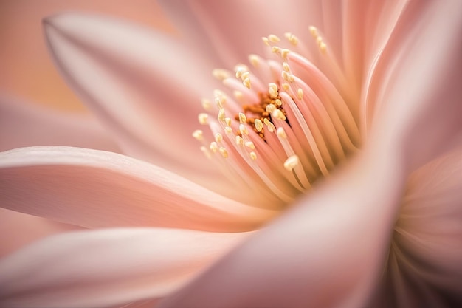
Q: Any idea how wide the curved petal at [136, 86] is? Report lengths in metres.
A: ~0.017 metres.
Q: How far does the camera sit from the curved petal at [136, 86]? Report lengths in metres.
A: ~0.142 metres.
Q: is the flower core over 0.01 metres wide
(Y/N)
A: Y.
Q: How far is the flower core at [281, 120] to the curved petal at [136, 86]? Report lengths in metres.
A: ~0.030 metres.
